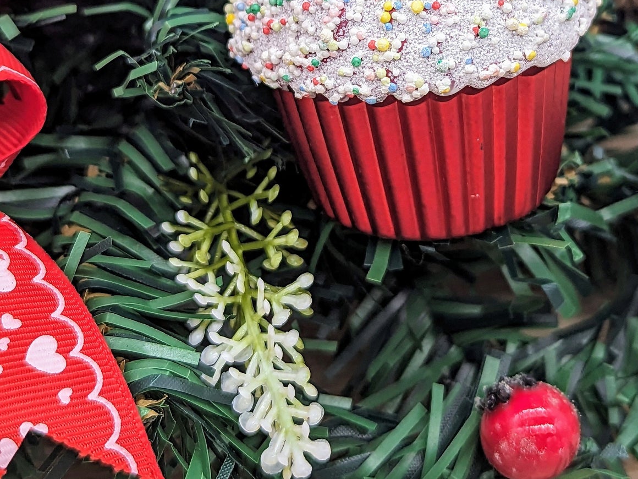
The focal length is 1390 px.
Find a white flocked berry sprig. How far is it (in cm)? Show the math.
Location: (250, 313)
Edges: (193, 154), (295, 477)
Size in the image = sqrt((295 - 193)^2 + (477 - 154)^2) = 339 px
Real size: about 5.6 cm
Depth = focal length * real size / size in the image = 1390 * 5.6 / 339 = 23.0 cm
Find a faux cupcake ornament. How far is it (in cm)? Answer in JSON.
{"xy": [413, 23], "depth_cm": 23.6}
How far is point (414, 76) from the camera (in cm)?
23.5
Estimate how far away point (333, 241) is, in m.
0.26
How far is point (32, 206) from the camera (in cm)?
24.1
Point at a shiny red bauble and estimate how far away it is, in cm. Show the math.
Location: (529, 430)
Edges: (505, 378), (551, 478)
Size in the image = sqrt((551 - 505)^2 + (478 - 378)^2) = 110 px
Real size: about 1.8 cm
Depth = focal length * real size / size in the image = 1390 * 1.8 / 110 = 22.7 cm
